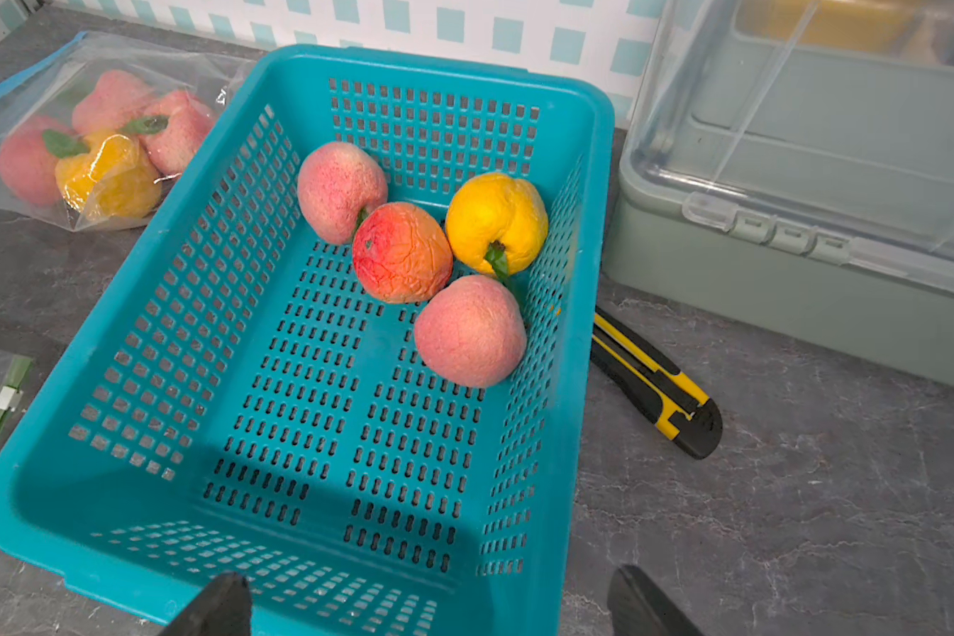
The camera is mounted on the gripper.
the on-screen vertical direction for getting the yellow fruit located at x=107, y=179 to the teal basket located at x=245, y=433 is down
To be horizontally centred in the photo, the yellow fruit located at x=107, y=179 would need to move right.
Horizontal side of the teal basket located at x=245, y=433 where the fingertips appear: right
